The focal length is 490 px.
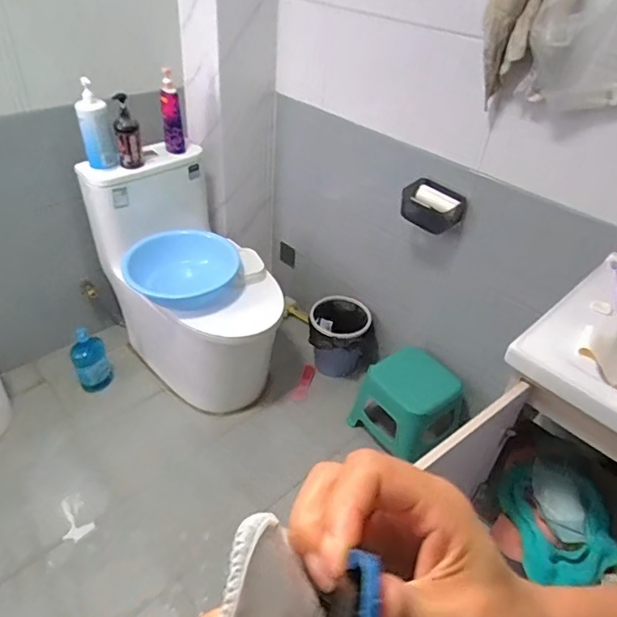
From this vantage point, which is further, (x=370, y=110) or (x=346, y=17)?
(x=370, y=110)

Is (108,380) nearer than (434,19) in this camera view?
No

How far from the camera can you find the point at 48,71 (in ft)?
4.136

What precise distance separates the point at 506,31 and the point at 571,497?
95.8 cm

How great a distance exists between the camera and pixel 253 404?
1591mm

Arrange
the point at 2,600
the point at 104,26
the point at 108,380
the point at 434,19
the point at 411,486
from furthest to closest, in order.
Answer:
the point at 108,380
the point at 104,26
the point at 2,600
the point at 434,19
the point at 411,486

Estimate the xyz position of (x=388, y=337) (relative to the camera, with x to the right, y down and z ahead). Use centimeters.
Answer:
(26.2, 9.4, 161.6)

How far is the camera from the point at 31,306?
153.7cm

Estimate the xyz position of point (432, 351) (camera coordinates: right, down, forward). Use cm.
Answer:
(38.1, 13.0, 150.7)

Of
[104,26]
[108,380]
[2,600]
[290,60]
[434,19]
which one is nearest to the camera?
[434,19]

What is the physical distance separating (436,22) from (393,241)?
583mm

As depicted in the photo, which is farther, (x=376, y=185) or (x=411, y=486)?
(x=376, y=185)

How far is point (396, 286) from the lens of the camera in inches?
59.28

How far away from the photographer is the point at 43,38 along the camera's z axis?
1.223 meters

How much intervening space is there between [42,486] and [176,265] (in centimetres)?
71.2

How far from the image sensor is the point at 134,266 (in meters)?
1.369

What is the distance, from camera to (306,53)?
1.388 m

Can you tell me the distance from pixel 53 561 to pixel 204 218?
3.458ft

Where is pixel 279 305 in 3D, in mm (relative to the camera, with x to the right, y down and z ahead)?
(-83, -8, 1428)

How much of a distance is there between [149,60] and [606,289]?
52.13 inches

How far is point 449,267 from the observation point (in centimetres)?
137.0

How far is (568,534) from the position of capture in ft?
3.259

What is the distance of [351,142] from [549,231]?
0.624 m
